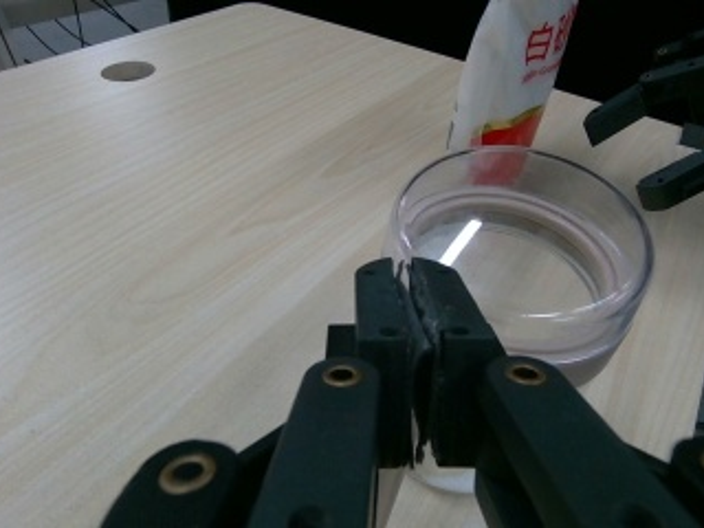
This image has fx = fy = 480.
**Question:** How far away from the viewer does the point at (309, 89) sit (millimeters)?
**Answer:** 443mm

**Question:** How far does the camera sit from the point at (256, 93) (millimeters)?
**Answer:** 431mm

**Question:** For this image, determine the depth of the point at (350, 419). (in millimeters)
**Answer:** 63mm

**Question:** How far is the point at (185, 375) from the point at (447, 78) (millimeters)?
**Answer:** 393mm

